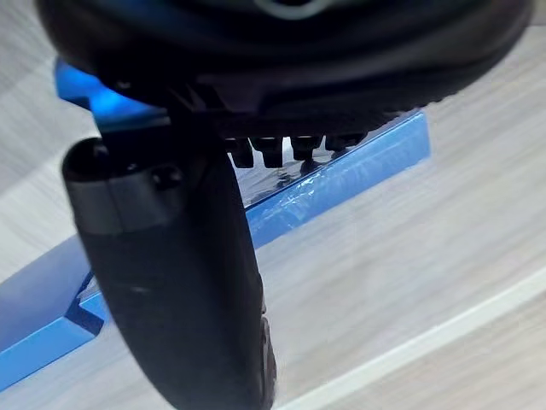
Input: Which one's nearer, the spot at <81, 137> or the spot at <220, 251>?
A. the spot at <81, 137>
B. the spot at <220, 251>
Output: B.
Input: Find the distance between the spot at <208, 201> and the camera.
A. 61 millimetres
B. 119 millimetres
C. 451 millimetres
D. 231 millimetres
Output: A.
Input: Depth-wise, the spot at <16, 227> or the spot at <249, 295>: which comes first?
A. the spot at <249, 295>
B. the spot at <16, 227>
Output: A.
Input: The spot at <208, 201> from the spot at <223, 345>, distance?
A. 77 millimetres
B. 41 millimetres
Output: B.
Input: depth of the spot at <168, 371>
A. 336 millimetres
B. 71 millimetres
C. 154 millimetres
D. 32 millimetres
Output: B.
